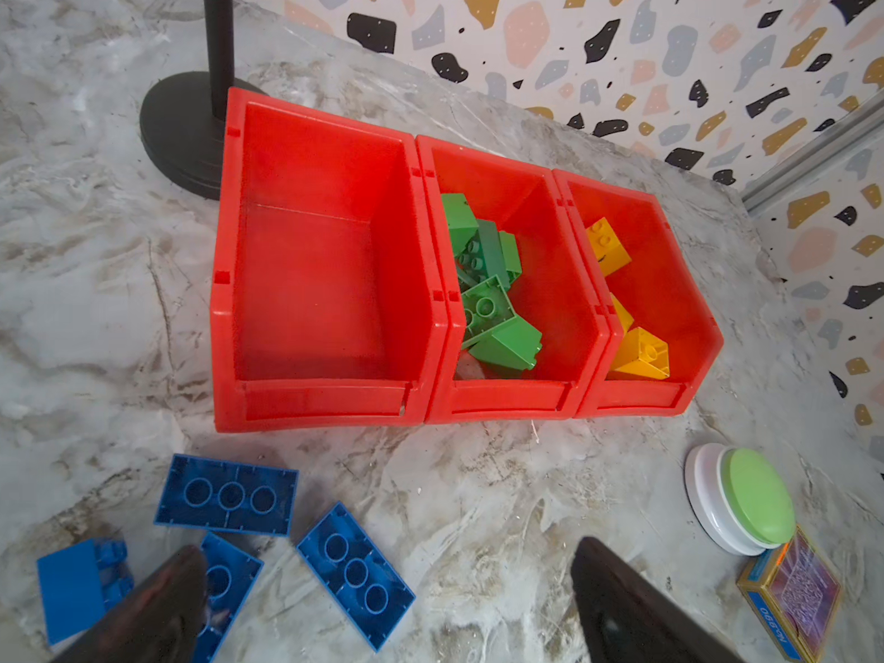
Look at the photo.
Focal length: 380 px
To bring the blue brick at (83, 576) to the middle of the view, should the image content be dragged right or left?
right
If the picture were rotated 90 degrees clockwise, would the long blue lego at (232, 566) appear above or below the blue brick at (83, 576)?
below
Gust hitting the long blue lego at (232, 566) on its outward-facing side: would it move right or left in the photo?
right
